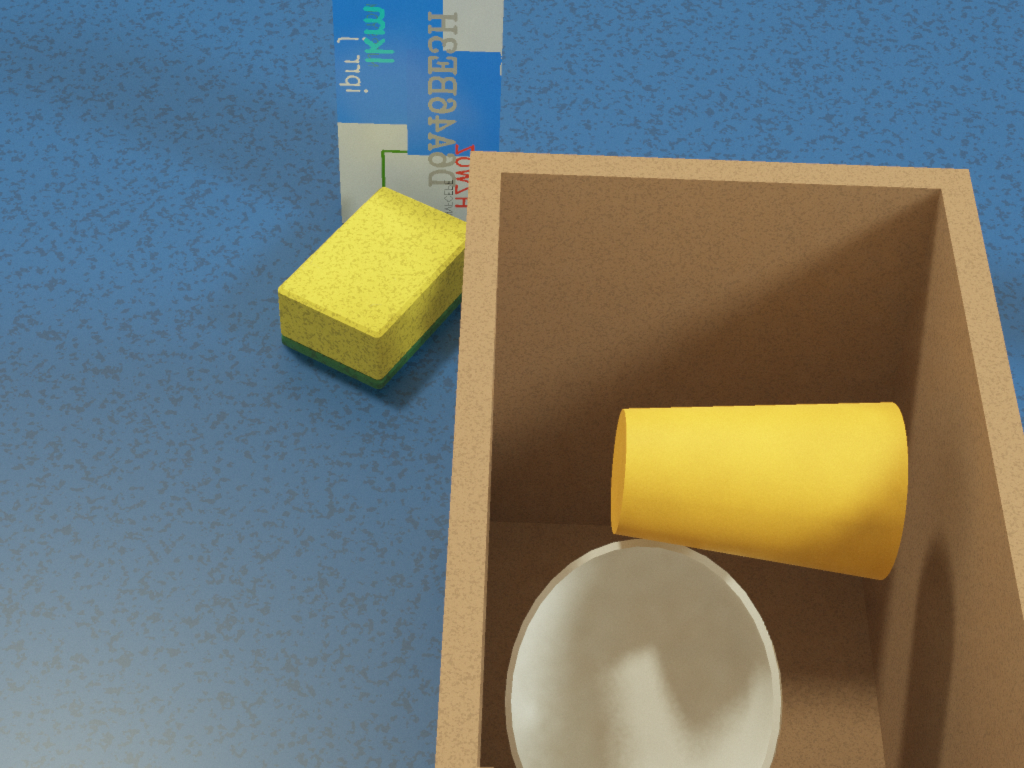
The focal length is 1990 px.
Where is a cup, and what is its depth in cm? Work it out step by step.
Position in the image: (767, 482)
Edge pixels: (611, 491), (906, 491)
Span in pixels = 906 - 611 = 295 px
Actual span ~ 10.9 cm
Distance from the camera = focal length * actual span / span in pixels = 1990 * 10.9 / 295 = 73.5 cm
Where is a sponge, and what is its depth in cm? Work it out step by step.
Position in the image: (375, 288)
Edge pixels: (312, 357), (445, 213)
Span in pixels = sqrt((445 - 312)**2 + (357 - 213)**2) = 196 px
Actual span ~ 10.3 cm
Distance from the camera = focal length * actual span / span in pixels = 1990 * 10.3 / 196 = 104.6 cm
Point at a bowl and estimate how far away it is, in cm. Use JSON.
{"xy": [643, 667], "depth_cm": 78.1}
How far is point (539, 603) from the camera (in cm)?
78.3
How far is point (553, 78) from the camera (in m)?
1.186
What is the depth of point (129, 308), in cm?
104.2
